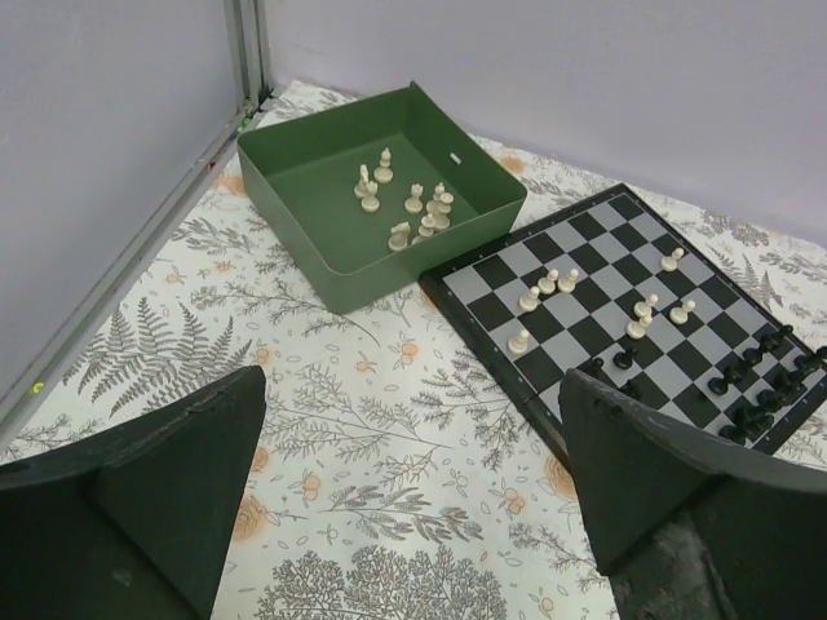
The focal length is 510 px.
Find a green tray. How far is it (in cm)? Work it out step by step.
Pixel: (300, 164)
Edge pixels: (277, 235), (467, 134)
Size in pixels = √((467 − 277)² + (235 − 134)²) = 215 px
True size ≈ 20.6 cm
Depth = focal length × true size / size in pixels = 510 × 20.6 / 215 = 48.9 cm
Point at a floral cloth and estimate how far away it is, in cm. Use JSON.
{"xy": [406, 497], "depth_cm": 35.2}
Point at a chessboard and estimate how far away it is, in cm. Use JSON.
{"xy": [610, 238], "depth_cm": 50.9}
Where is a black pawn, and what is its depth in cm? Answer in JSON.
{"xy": [624, 358], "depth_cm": 42.2}
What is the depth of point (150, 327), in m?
0.39
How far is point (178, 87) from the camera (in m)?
0.48
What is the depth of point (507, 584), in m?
0.33
